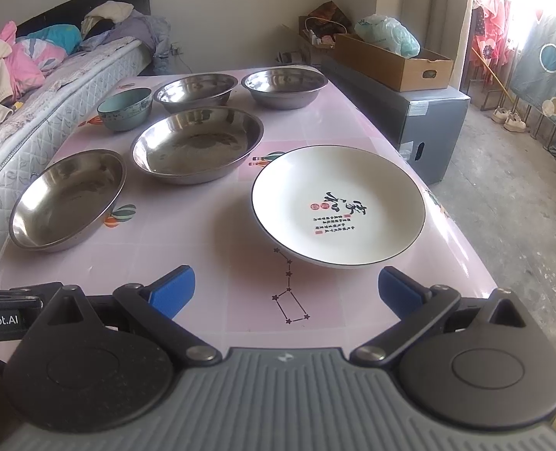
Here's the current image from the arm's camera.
**Is the large steel plate located at column 68, row 200 further back in the scene than the grey cabinet located at column 417, row 121? Return JSON.**
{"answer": false}

**Work out how far the cardboard box located at column 393, row 63 is from the camera's viewpoint. Report lengths in inches. Return JSON.**
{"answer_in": 28.9}

**So how far away from us is pixel column 410, row 183 in this picture (inches)? Return JSON.**
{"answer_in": 11.4}

**From where this photo was taken, how far away is pixel column 252, row 192 (inches)? Return JSON.**
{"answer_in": 11.1}

**If you measured from the camera, how much farther would pixel column 142, row 37 be than pixel column 112, row 284 (inches)? Return JSON.**
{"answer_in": 40.6}

**Would pixel column 207, row 323 be more than 4 inches from the camera in this shot? Return JSON.**
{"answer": true}

**How far apart are pixel column 381, row 243 and the cardboard box located at column 393, row 63 in real space, point to point (inches)? Return JSON.**
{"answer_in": 29.3}

